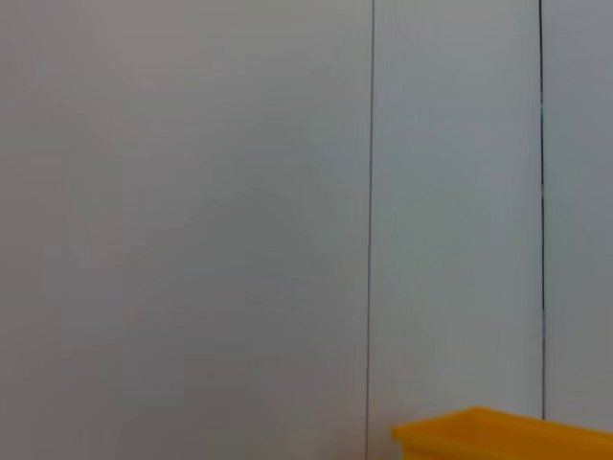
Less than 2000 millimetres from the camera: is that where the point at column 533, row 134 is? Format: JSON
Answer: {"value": true}
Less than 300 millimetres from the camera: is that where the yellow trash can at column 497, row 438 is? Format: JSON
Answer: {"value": false}
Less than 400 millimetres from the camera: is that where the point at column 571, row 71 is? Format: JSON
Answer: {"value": false}
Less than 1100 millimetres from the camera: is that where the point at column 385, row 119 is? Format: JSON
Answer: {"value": true}
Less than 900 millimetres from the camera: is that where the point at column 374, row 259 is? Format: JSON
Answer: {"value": true}
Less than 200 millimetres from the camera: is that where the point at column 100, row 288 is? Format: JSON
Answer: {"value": false}
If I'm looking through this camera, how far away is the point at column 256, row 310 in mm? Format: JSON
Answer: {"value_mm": 493}
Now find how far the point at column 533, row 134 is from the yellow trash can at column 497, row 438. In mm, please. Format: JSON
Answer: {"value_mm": 459}
